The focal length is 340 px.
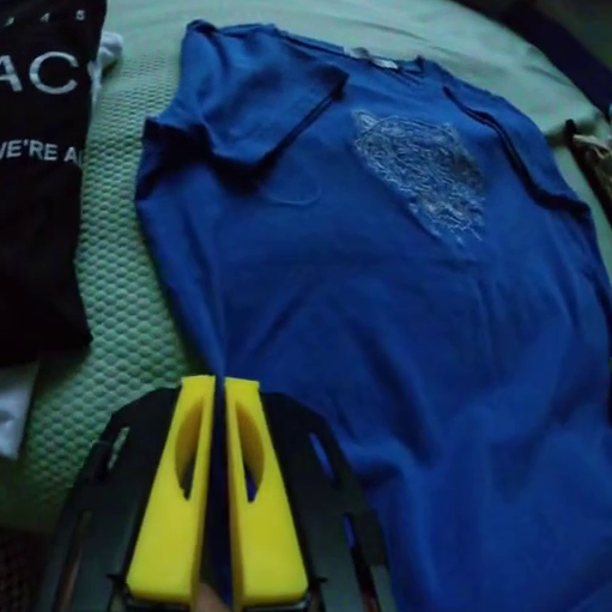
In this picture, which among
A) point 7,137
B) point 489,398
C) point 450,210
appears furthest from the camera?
point 450,210

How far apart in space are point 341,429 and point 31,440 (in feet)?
0.755

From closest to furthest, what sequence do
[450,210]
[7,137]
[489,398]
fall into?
1. [7,137]
2. [489,398]
3. [450,210]

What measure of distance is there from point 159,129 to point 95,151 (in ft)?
0.219

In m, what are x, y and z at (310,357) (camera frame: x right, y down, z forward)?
(0.004, 0.036, 0.242)

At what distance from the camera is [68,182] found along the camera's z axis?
21.3cm

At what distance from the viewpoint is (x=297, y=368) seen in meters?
0.236

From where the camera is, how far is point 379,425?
0.237m

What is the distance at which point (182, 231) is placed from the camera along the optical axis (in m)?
0.252

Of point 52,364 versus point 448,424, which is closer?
point 52,364

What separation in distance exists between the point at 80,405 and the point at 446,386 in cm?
28.0

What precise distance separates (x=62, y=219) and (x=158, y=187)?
0.278 feet

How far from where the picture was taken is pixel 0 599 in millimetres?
272

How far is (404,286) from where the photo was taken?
0.281 m

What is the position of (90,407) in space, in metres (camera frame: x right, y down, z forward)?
(-0.149, 0.065, 0.191)

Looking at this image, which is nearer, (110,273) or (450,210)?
(110,273)

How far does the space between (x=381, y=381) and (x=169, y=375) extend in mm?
155

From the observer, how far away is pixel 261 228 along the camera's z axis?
268 mm

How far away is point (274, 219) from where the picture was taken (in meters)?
0.274

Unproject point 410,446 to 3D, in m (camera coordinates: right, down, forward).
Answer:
(0.082, 0.099, 0.235)

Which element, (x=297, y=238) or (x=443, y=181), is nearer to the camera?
(x=297, y=238)

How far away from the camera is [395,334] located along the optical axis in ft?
0.859

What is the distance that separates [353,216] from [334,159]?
6.7 cm
